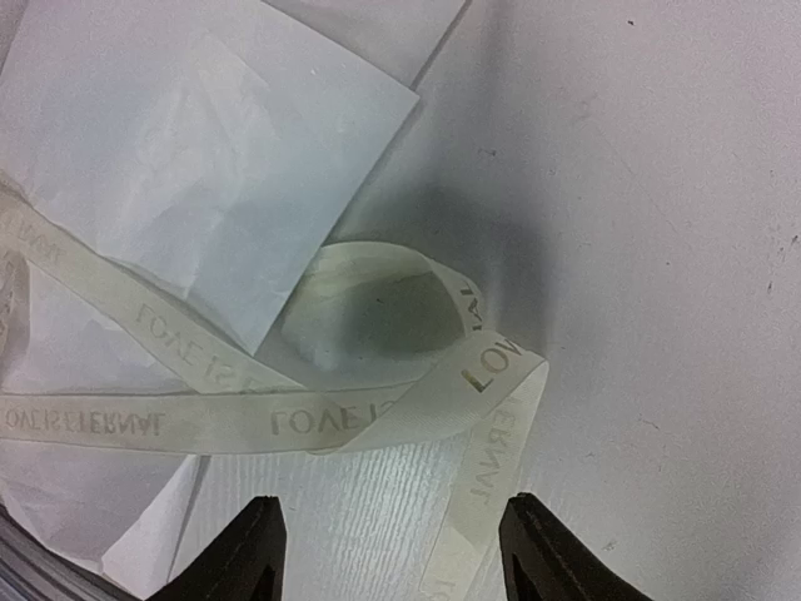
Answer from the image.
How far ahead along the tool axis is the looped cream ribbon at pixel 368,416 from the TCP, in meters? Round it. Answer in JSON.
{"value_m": 0.08}
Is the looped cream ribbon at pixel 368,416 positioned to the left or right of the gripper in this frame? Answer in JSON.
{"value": "left"}
